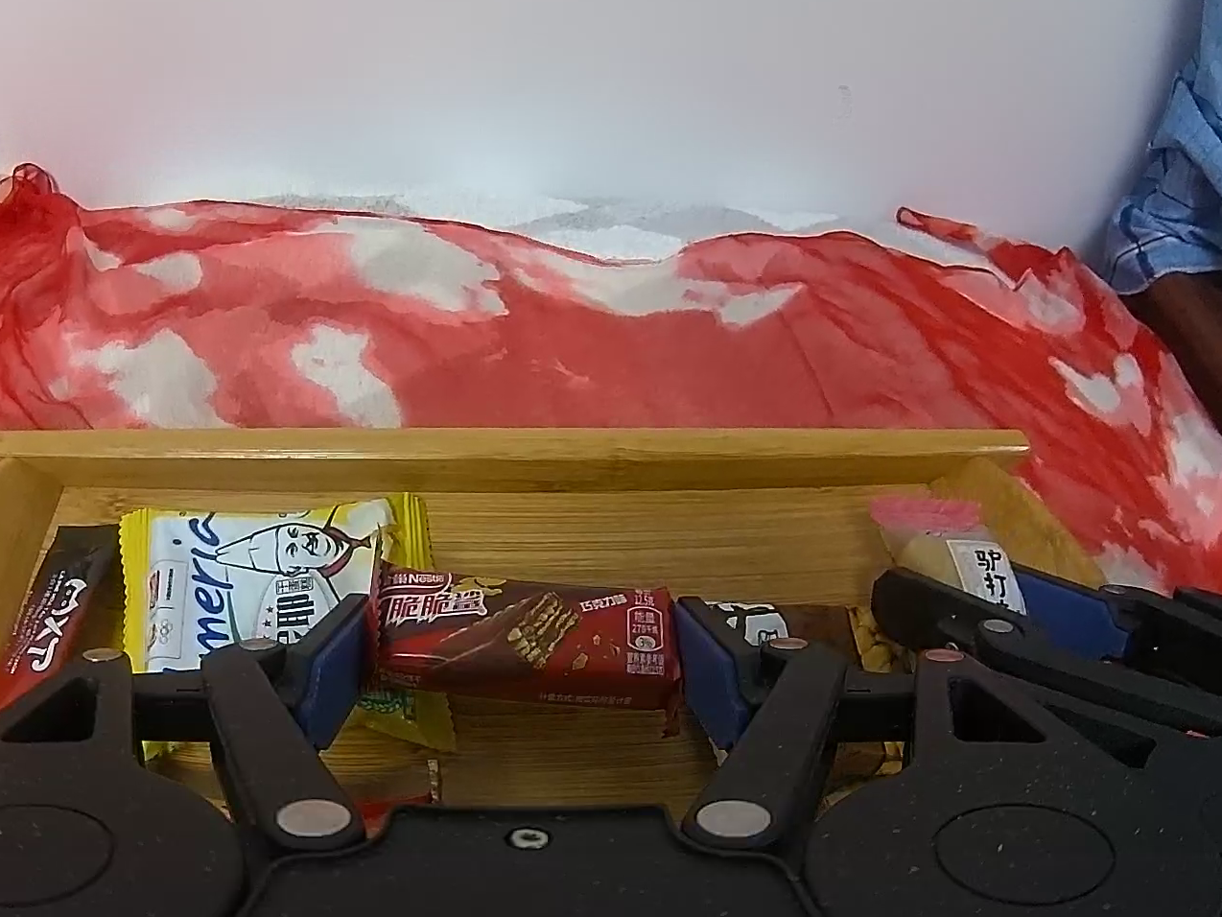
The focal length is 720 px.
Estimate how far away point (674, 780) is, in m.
0.156
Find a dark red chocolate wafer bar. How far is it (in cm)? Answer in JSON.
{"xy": [527, 644], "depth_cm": 13.3}
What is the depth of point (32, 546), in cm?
18.7
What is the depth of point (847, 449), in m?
0.213
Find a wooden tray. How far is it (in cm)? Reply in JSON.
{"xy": [495, 447], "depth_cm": 20.7}
